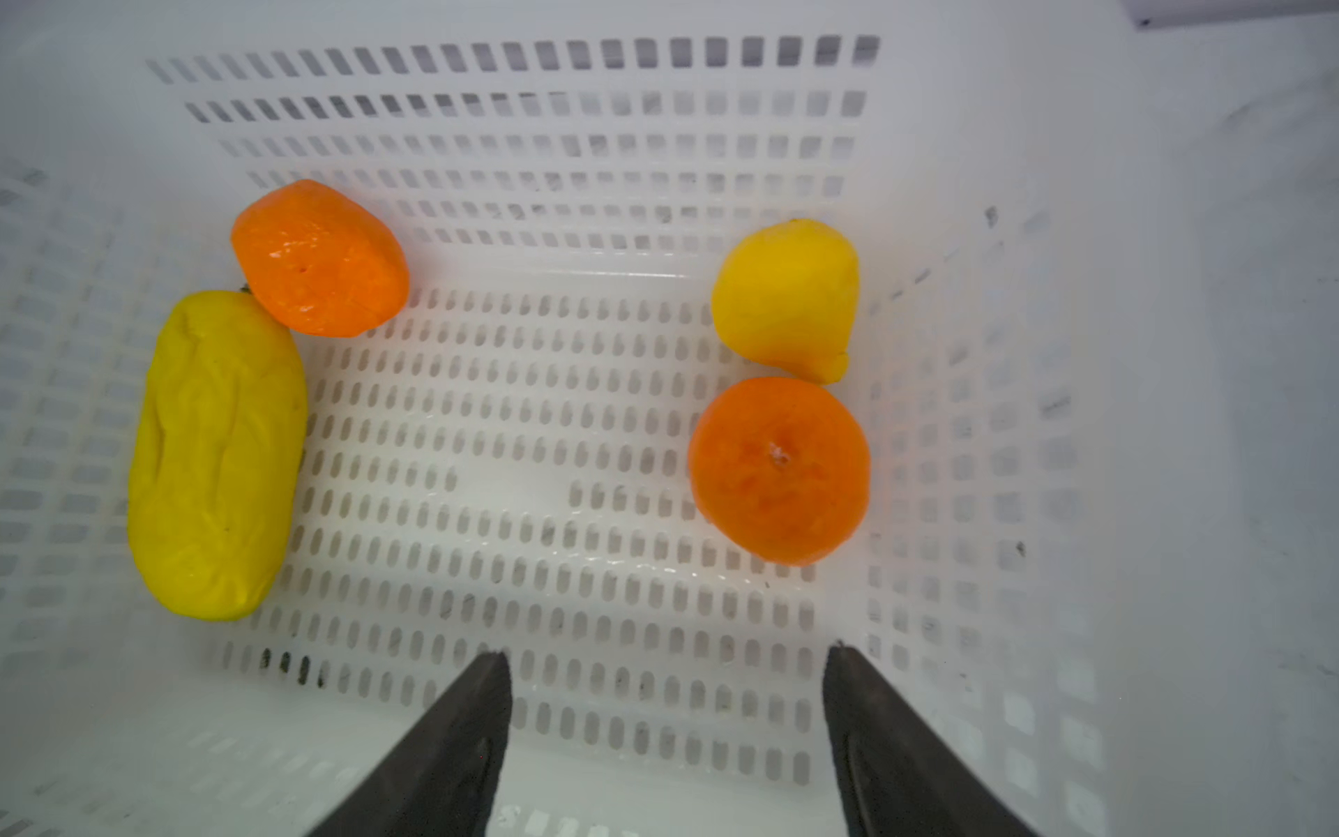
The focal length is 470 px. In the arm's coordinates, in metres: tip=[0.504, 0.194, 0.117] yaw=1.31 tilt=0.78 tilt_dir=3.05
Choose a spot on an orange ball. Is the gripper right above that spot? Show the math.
Orange ball: pixel (778, 448)
Spot straight below the gripper: (695, 618)
Error right in the picture ≈ 0.031 m
Error up in the picture ≈ 0.051 m
Picture right, in the arm's axes = (cos(yaw), sin(yaw)) = (cos(1.31), sin(1.31)) = (0.258, 0.966)
Picture up, in the arm's axes = (-sin(yaw), cos(yaw)) = (-0.966, 0.258)
Move = error right × picture right + error up × picture up = 0.031 × (0.258, 0.966) + 0.051 × (-0.966, 0.258) = (-0.041, 0.043) m
New position = tip + move = (0.504, 0.194) + (-0.041, 0.043) = (0.463, 0.237) m
Length of the move = √((-0.041)² + 0.043²) = 0.059 m
Lined up (within 0.02 m)? 0.059 ≥ 0.02, so no
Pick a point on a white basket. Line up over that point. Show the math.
White basket: pixel (569, 146)
Spot straight below the gripper: (695, 618)
Error right in the picture ≈ -0.035 m
Error up in the picture ≈ 0.152 m
Picture right, in the arm's axes = (cos(yaw), sin(yaw)) = (cos(1.31), sin(1.31)) = (0.258, 0.966)
Picture up, in the arm's axes = (-sin(yaw), cos(yaw)) = (-0.966, 0.258)
Move = error right × picture right + error up × picture up = -0.035 × (0.258, 0.966) + 0.152 × (-0.966, 0.258) = (-0.156, 0.005) m
New position = tip + move = (0.504, 0.194) + (-0.156, 0.005) = (0.348, 0.199) m
Length of the move = √((-0.156)² + 0.005²) = 0.156 m
Already lined up (within 0.02 m)? 0.156 ≥ 0.02, so no
